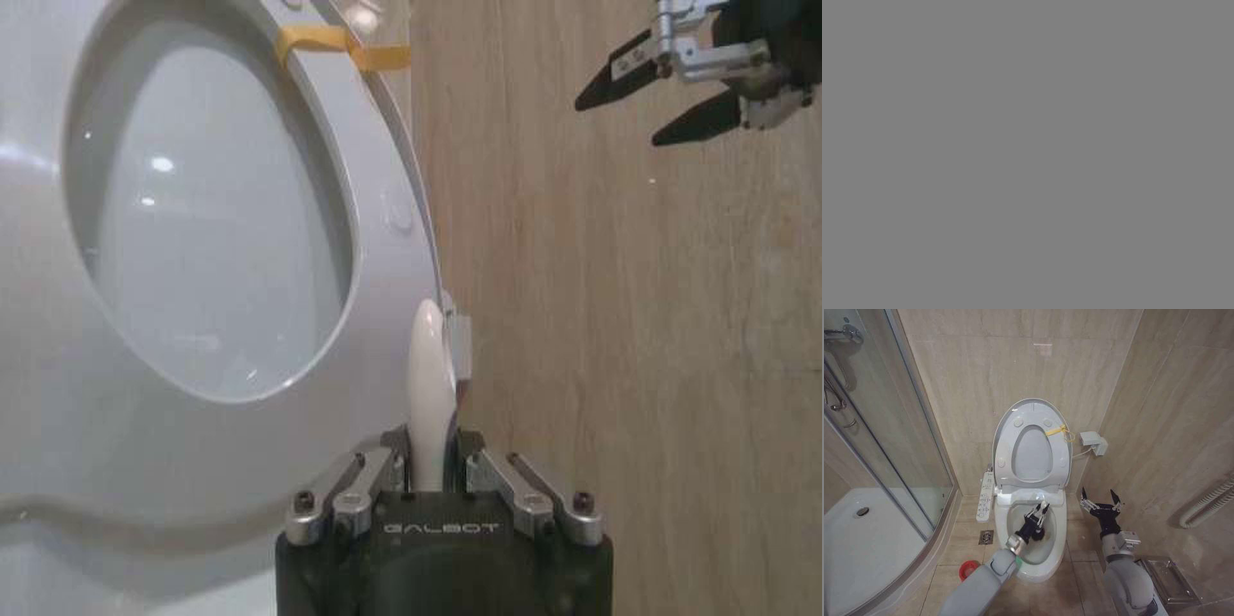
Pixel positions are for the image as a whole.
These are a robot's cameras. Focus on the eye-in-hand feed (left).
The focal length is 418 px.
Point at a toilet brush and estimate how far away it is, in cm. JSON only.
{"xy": [427, 385], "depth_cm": 17.7}
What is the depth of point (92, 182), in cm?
30.2
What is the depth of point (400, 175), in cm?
42.5
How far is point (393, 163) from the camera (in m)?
0.427
